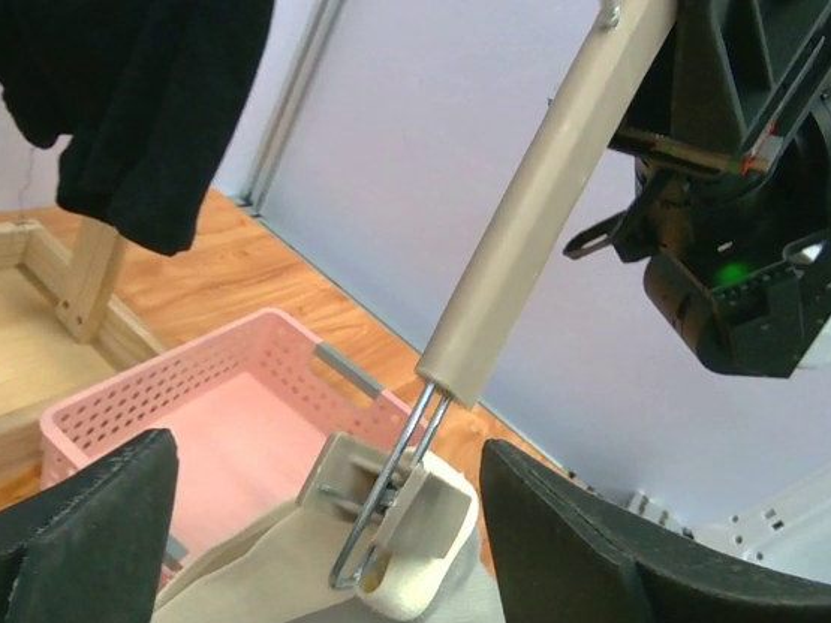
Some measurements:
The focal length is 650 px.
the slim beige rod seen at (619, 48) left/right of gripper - right
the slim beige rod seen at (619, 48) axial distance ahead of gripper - 7.2 cm
